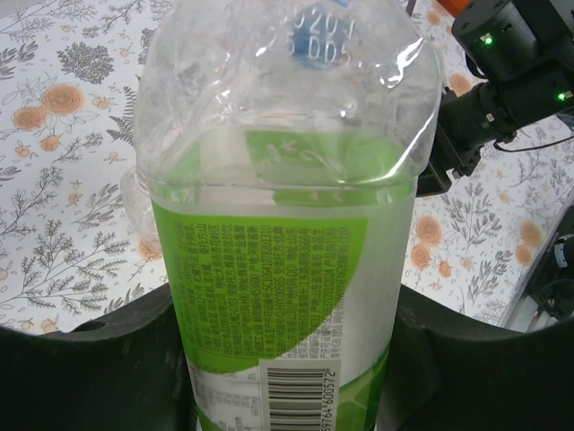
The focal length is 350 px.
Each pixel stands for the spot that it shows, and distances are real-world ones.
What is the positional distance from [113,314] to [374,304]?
2.44 inches

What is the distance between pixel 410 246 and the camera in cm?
46.4

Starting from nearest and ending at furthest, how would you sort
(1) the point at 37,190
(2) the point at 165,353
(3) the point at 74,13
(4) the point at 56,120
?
(2) the point at 165,353, (1) the point at 37,190, (4) the point at 56,120, (3) the point at 74,13

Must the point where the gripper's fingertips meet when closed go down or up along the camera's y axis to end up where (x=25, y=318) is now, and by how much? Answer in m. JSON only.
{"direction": "down", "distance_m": 0.078}

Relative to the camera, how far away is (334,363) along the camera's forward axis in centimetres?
7.2

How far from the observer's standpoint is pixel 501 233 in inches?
20.11

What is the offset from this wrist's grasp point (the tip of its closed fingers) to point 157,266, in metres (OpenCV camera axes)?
(-0.136, 0.035, 0.225)

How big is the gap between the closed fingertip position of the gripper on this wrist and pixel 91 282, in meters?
0.286

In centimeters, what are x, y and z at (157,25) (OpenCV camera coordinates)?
(-17.0, -25.7, 47.0)

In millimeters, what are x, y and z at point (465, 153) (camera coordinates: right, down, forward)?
(192, -67, 369)

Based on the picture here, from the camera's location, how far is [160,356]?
81 mm

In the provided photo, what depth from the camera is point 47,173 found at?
0.374 m

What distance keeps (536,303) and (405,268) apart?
0.211m

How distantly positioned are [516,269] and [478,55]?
339 mm

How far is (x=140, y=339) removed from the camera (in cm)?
7.0

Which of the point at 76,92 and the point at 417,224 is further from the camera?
the point at 417,224

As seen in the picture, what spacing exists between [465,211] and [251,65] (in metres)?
0.518

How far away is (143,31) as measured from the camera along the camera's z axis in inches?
18.11

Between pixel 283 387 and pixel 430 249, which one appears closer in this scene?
pixel 283 387

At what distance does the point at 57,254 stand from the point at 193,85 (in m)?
0.363

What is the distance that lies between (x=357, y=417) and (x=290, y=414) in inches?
0.65

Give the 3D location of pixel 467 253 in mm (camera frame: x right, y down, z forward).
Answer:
(255, 52, 484)

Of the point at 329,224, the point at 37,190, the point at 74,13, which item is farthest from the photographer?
the point at 74,13

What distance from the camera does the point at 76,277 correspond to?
0.351m

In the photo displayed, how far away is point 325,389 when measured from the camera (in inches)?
2.97

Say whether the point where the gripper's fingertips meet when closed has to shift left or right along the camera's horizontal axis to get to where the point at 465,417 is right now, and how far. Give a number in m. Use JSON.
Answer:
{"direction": "right", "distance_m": 0.028}

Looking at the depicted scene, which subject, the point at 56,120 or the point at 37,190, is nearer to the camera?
the point at 37,190
